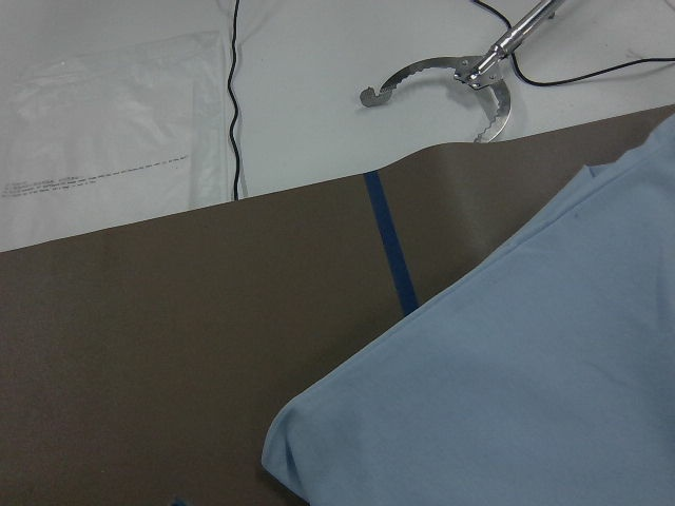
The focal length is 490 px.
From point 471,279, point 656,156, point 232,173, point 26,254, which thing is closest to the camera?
point 471,279

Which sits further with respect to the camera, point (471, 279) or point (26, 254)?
point (26, 254)

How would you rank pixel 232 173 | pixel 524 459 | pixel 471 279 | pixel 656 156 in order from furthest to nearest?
pixel 232 173, pixel 656 156, pixel 471 279, pixel 524 459

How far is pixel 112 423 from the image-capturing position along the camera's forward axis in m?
0.275

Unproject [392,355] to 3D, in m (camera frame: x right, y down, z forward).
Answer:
(0.029, 0.053, 0.262)

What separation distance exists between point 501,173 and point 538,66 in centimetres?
28.3

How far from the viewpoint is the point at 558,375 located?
0.848ft

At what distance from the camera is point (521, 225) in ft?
1.025

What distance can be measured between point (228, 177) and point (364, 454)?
33.9 centimetres

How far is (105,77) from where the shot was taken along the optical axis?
0.615 m

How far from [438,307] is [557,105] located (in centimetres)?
34.9

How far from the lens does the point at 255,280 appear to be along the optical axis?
312 millimetres

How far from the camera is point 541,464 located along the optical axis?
0.237 meters

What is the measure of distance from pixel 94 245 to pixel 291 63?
0.355m

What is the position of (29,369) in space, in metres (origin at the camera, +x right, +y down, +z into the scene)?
(-0.188, 0.069, 0.298)

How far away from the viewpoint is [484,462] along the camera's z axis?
0.241 meters

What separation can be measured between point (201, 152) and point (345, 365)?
353mm

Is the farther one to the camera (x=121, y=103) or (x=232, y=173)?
(x=121, y=103)

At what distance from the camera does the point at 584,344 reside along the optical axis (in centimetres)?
26.5

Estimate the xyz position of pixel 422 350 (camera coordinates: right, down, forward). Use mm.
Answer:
(45, 51, 262)

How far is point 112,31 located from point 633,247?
0.683m

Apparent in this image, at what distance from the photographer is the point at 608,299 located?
0.911 feet

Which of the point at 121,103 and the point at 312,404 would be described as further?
the point at 121,103
